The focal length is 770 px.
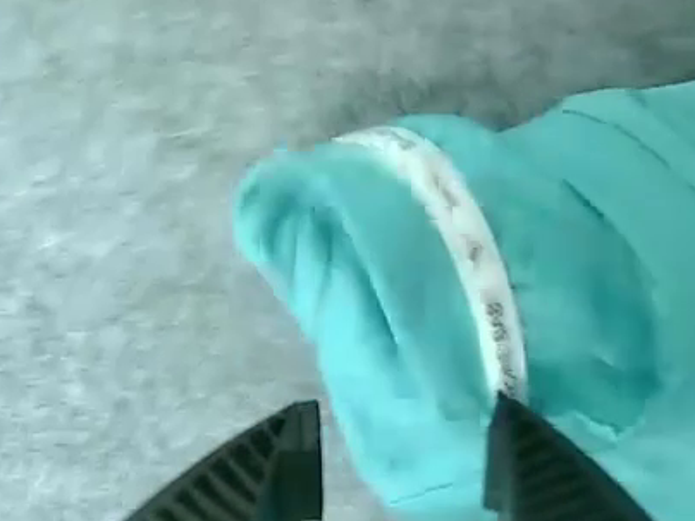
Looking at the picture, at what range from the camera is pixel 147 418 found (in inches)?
8.87

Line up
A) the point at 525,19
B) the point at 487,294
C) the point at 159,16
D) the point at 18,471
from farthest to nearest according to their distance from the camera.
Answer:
the point at 18,471 → the point at 159,16 → the point at 525,19 → the point at 487,294

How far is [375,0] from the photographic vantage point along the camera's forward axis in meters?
0.203

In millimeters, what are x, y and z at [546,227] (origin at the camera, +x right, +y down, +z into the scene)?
(40, -7, 156)

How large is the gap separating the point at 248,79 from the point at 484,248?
0.300 ft

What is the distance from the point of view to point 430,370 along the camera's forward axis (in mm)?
158

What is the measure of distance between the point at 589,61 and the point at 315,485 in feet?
0.421

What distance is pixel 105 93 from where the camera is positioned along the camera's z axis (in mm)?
221

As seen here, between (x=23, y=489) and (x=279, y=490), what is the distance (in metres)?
0.155

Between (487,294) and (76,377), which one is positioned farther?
(76,377)

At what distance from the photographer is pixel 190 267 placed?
0.219 m

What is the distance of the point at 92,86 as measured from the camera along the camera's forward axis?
22.2 centimetres

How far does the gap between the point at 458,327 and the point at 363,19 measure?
9.1 centimetres

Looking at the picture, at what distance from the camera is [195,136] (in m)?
0.216

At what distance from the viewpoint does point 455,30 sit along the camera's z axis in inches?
7.83

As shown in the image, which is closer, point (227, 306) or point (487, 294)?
point (487, 294)

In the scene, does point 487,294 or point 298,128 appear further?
point 298,128

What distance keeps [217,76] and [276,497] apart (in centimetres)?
13.4

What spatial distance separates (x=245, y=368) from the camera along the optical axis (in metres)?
0.217

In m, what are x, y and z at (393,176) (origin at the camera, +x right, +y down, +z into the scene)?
(0.009, -0.017, 0.161)

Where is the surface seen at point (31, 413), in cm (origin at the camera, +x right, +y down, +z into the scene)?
(-9.4, 4.6, 23.4)

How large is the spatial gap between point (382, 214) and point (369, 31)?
67 mm

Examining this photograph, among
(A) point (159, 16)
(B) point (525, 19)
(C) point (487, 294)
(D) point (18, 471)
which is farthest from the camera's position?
(D) point (18, 471)
